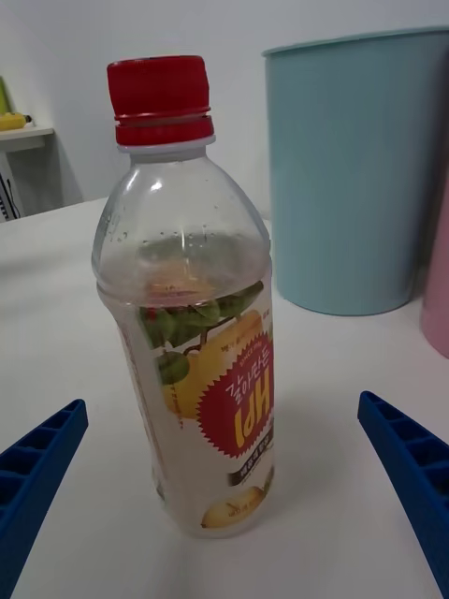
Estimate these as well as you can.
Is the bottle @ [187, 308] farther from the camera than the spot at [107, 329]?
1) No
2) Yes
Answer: 1
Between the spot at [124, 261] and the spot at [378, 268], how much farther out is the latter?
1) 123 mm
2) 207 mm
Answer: 2
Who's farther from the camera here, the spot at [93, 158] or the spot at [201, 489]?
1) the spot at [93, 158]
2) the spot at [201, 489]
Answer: 1
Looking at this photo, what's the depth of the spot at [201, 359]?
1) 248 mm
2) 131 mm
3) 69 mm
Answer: 2
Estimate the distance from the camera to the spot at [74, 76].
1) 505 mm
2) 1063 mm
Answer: 2
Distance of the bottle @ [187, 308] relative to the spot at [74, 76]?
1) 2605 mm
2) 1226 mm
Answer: 2
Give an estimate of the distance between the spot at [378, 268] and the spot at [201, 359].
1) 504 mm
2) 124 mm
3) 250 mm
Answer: 3
